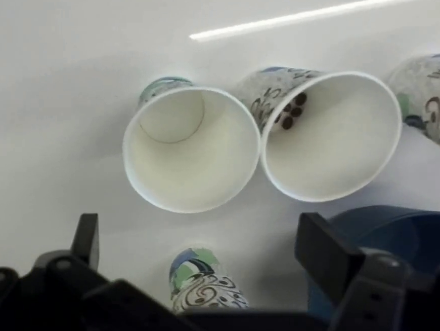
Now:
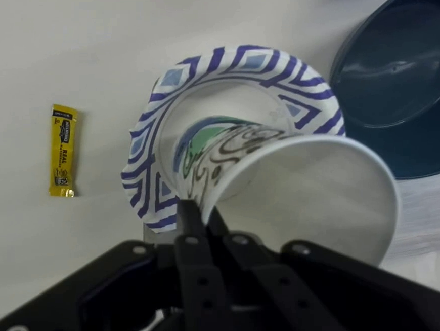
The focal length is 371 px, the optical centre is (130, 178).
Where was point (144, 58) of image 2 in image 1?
[147, 239]
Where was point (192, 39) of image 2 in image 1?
[190, 226]
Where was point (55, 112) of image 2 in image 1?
hidden
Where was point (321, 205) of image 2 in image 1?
out of view
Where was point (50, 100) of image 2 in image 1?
hidden
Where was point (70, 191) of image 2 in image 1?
out of view
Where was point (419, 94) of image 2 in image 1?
hidden
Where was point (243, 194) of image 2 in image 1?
out of view
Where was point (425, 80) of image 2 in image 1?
hidden
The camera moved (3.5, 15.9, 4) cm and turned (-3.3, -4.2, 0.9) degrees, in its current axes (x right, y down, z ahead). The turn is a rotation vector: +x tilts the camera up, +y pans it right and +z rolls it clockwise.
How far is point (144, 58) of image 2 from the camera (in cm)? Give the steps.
Same point in image 1: (147, 239)
Lens distortion: small
With the camera's turn undone = (147, 239) rotated by (3.3, 4.2, -0.9) degrees = (175, 217)
Parallax in y = 217 - 58 = 159 px
Pixels from centre = 217 - 178 = 39 px
Depth = (focal length * move down - pixels from centre * move ahead) / parallax = (371 * 15.9 - 39 * 4) / 159 = (5898.9 - 156) / 159 = 5742.9 / 159 = 36.1 cm
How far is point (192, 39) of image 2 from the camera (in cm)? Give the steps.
Same point in image 1: (190, 226)
Lens distortion: small
With the camera's turn undone = (190, 226) rotated by (3.3, 4.2, -0.9) degrees = (218, 204)
Parallax in y = 204 - 39 = 165 px
Pixels from centre = 204 - 178 = 26 px
Depth = (focal length * move down - pixels from centre * move ahead) / parallax = (371 * 15.9 - 26 * 4) / 165 = (5898.9 - 104) / 165 = 5794.9 / 165 = 35.1 cm
